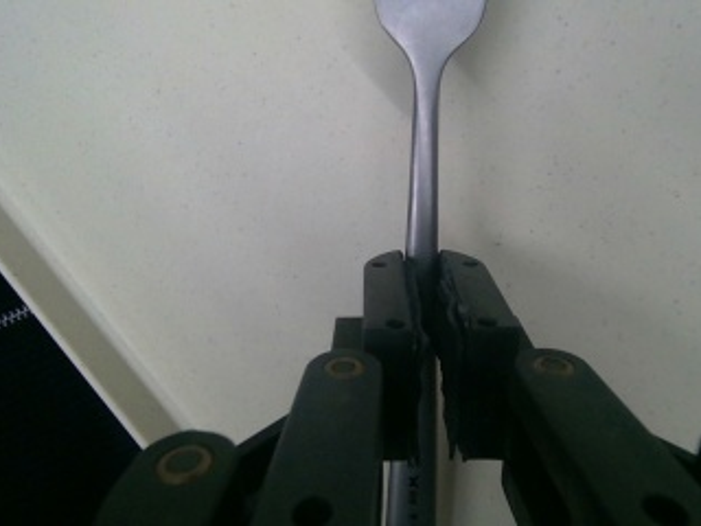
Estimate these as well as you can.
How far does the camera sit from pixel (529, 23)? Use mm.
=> 108
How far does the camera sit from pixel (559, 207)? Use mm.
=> 112
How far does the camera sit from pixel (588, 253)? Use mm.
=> 111
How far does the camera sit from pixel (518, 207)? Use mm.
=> 115
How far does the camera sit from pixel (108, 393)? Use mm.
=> 154
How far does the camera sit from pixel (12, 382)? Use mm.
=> 195
